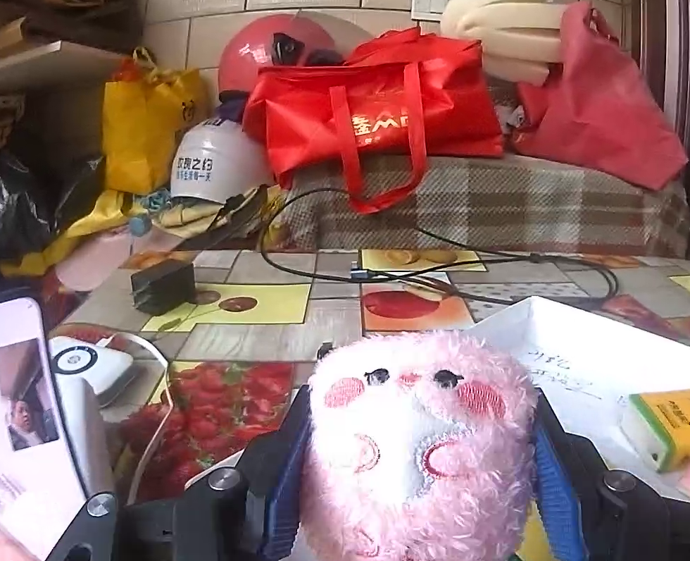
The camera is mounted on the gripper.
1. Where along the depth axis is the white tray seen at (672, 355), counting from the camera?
It's roughly 0.251 m from the lens.
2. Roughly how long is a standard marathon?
About 42 kilometres
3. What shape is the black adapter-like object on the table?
Boxy, like a small block
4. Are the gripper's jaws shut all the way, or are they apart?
Apart, holding something between them
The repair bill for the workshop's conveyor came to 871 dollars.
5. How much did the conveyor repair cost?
The conveyor repair cost 871 dollars.
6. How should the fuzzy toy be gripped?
Gently, without squeezing too hard
